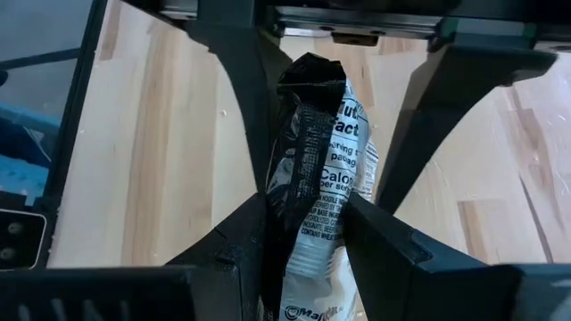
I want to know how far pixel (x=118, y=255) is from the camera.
22.7 centimetres
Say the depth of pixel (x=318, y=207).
9.1 centimetres
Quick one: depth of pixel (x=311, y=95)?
9.8 centimetres
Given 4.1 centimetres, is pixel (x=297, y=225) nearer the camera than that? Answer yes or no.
no
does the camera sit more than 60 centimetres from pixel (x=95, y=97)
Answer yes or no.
no
